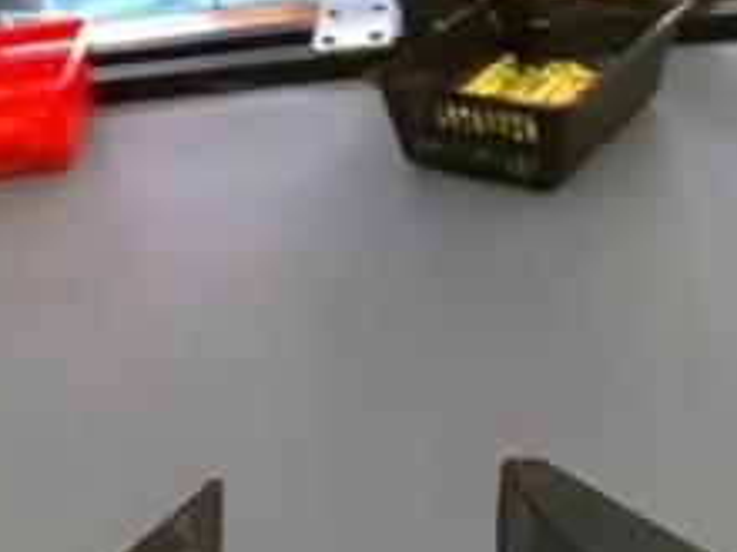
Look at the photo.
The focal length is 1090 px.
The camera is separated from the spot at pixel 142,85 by 71.7 cm.
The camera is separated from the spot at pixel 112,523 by 38.2 cm.
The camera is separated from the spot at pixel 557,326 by 46.2 cm.
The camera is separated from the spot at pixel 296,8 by 79.6 cm.
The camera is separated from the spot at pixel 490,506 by 37.5 cm.
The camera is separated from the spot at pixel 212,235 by 55.4 cm.
